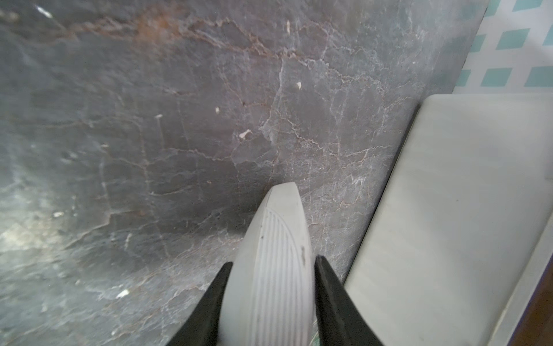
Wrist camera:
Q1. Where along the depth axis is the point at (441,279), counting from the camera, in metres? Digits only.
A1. 0.194

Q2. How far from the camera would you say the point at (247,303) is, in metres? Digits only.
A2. 0.064

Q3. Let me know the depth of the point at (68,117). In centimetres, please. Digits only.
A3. 6.6

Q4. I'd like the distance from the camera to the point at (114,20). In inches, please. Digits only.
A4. 2.6

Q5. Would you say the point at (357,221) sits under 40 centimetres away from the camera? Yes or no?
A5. yes

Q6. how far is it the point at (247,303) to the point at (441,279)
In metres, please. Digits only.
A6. 0.230

